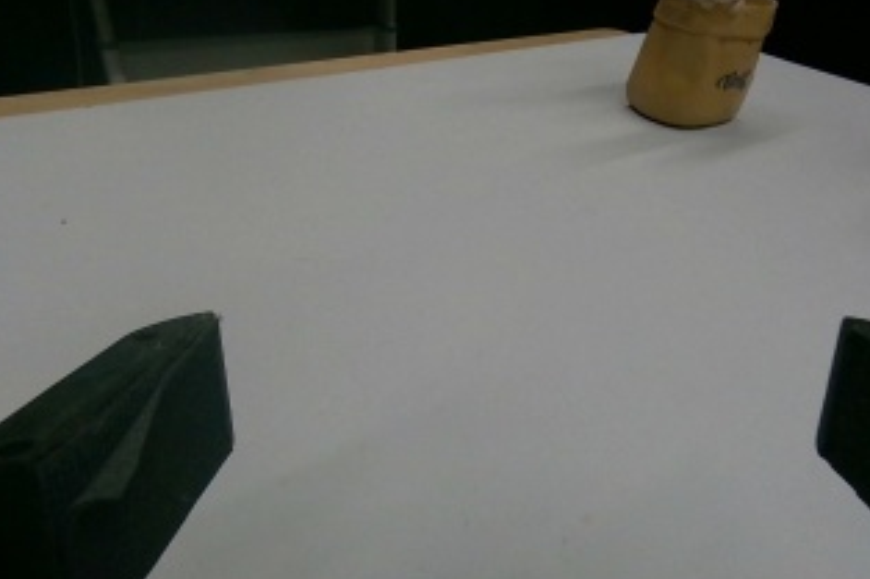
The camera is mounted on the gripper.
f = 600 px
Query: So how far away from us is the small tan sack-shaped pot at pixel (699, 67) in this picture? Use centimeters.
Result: around 38.2 centimeters
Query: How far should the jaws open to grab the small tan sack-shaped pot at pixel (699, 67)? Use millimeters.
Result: around 71 millimeters
